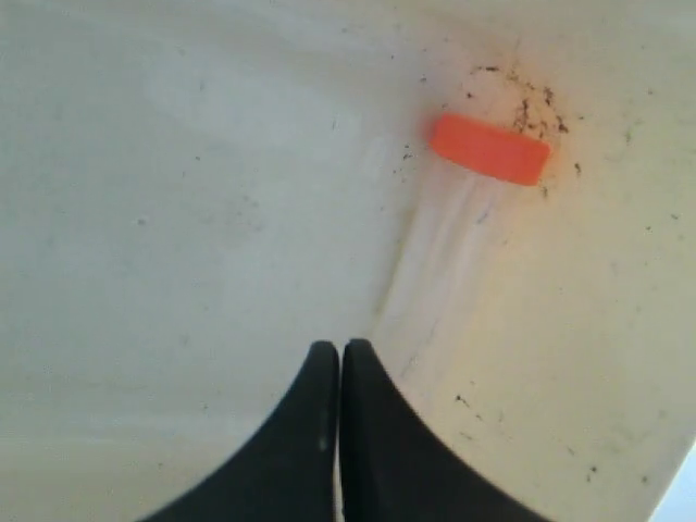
Based on this photo, what's the distance between the point at (40, 288) and the point at (85, 221)? (in centimeters) Number only. Answer: 2.2
Based on this photo, what's the distance between the point at (500, 174) and the point at (253, 34)? (in centimeters) Number only. Answer: 7.9
Based on this photo, what's the distance between the point at (188, 469) and the point at (394, 257)? (in centimeters) Number only. Answer: 9.8
Which sits closer to the camera, the point at (394, 257) or the point at (40, 288), in this frame? Answer: point at (40, 288)
What is the distance between the camera and the point at (253, 34)? (in centimeters) Number only. Answer: 14.2
quick check: the point at (500, 174) or the point at (188, 469) closer to cam? Answer: point at (500, 174)
Range to the point at (297, 140)? (in centimeters) Number only. Answer: 15.7
